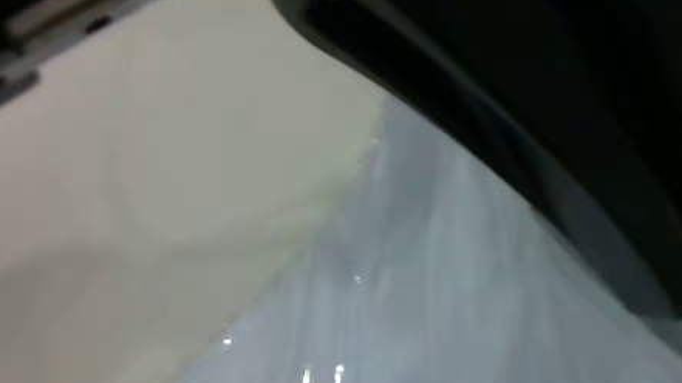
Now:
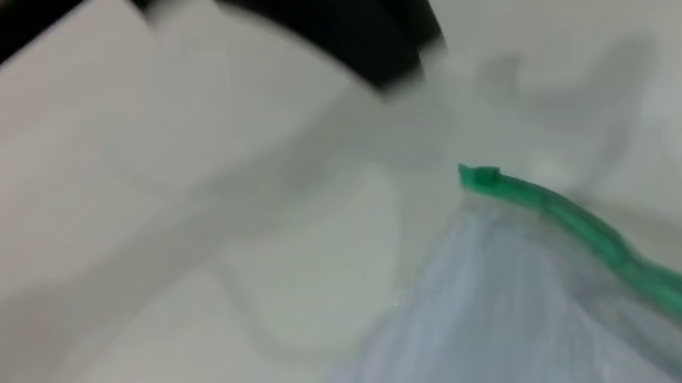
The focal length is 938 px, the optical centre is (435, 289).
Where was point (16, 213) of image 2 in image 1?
[92, 59]
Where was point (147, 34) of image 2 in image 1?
out of view
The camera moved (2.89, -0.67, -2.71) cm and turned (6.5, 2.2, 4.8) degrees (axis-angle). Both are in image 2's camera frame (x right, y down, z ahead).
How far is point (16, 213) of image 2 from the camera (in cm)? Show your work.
Match in image 1: (92, 59)
Lens distortion: small
Without the rotation = (92, 59) rotated by (-6.5, -2.2, -4.8) degrees = (44, 197)
Parallax in x = 44 - 16 = 28 px
Pixels from centre = 44 - 435 = -391 px
Depth = (focal length × move right - pixels from centre × move ahead) / parallax = (938 × 2.89 - (-391) × (-2.71)) / 28 = (2710.82 - 1059.61) / 28 = 1651.21 / 28 = 59.0 cm
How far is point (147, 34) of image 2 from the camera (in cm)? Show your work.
Match in image 1: out of view, so can't triangulate
Depth ≈ 67.6 cm
